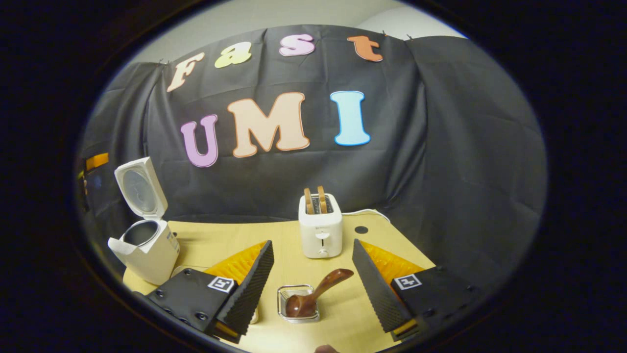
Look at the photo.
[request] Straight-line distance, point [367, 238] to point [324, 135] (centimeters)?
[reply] Straight line: 56.1 cm.
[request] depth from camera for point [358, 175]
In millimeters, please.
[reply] It's 777 mm away.
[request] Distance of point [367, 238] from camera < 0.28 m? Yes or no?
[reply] No.
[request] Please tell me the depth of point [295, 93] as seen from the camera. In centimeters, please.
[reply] Roughly 67.2 cm.
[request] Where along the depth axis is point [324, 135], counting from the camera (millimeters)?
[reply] About 744 mm from the camera.
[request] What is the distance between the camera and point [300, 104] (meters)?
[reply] It's 0.691 m away.
